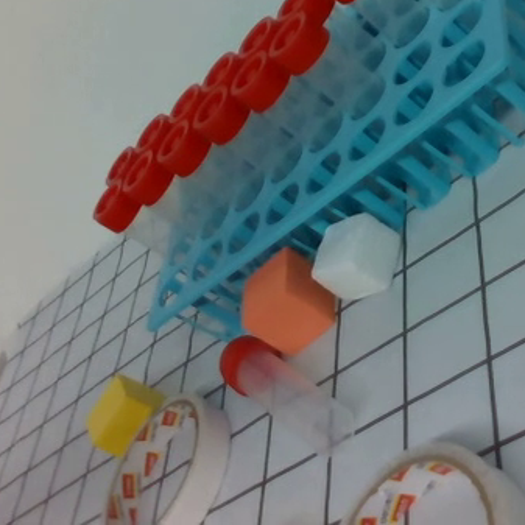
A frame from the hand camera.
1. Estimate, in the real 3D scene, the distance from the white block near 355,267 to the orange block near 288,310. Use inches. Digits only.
1.7
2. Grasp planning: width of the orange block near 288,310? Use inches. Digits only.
1.5
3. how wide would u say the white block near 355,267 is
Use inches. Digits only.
1.5
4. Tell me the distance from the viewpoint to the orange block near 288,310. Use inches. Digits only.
17.6
